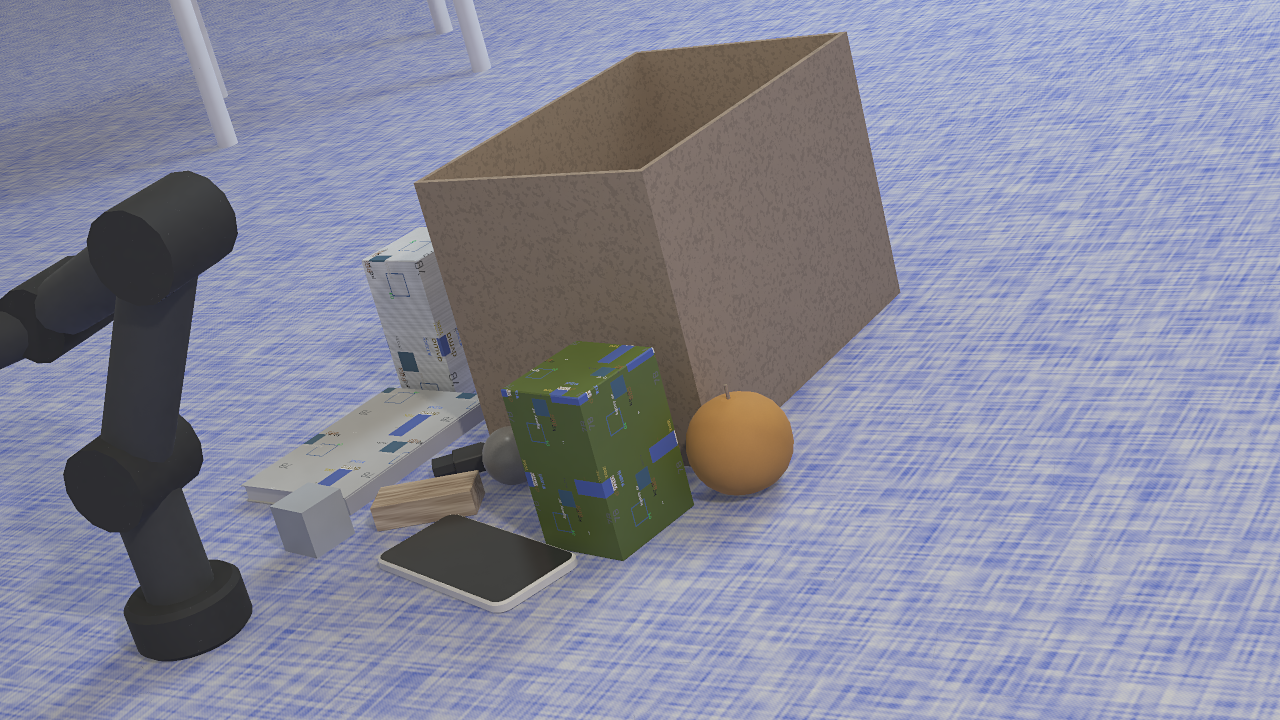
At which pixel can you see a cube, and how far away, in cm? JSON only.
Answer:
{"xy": [312, 520], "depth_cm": 132.0}

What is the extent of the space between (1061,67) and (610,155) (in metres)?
0.695

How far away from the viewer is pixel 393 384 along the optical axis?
1613 mm

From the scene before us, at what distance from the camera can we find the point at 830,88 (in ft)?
4.673

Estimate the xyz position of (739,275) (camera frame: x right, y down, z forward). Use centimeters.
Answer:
(7.0, -6.0, 132.3)

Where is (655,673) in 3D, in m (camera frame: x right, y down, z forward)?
(0.009, 0.180, 1.073)

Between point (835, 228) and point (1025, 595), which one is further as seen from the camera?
point (835, 228)

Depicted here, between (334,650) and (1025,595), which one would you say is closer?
(1025,595)

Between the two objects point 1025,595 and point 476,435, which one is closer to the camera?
point 1025,595

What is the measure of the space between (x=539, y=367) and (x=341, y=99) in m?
1.641

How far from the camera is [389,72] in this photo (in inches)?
113.34

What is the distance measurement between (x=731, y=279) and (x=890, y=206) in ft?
1.482

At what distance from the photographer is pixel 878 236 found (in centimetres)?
149.1

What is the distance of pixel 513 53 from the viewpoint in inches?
109.56

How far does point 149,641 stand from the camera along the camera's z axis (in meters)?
1.228

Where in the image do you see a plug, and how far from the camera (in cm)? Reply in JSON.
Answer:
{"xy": [459, 461], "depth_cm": 138.9}

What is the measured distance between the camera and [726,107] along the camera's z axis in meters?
1.529

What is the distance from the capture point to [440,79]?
2.738 metres

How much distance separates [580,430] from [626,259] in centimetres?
14.5
